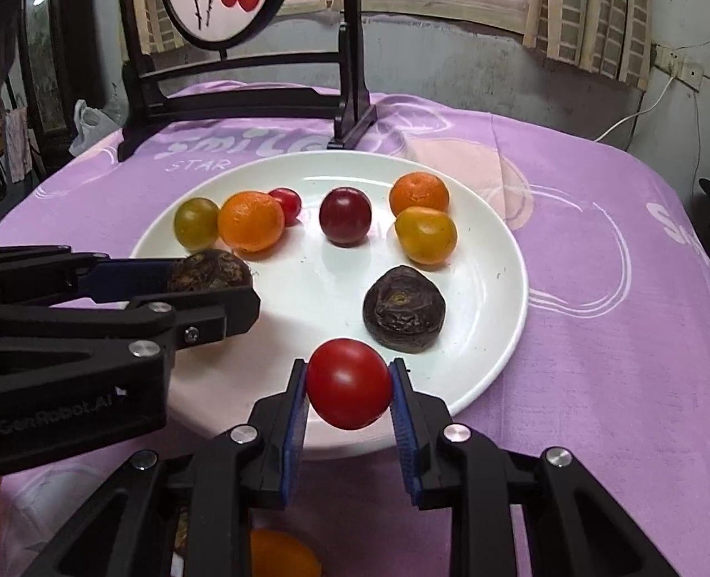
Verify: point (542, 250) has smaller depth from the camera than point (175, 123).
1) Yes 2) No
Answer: 1) Yes
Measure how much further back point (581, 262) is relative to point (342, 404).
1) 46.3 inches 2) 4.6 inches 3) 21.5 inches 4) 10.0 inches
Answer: 2) 4.6 inches
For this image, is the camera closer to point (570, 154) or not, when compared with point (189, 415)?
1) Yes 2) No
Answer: 2) No
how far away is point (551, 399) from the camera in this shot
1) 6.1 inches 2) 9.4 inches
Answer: 1) 6.1 inches
